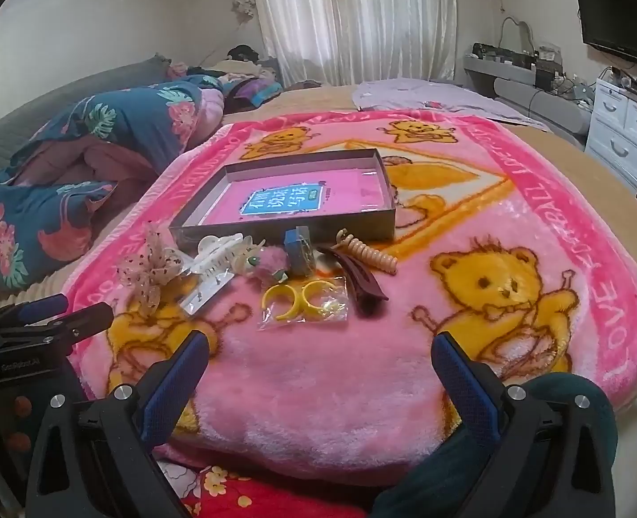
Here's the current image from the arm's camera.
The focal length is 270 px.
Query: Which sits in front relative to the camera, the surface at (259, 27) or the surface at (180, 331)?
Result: The nearer one is the surface at (180, 331).
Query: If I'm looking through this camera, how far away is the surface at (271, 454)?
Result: Around 20.0 cm.
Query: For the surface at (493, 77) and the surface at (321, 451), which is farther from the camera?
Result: I'd go with the surface at (493, 77).
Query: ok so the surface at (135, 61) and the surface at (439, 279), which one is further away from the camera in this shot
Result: The surface at (135, 61), by depth.
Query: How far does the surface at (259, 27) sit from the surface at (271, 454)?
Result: Somewhere around 321.2 cm.
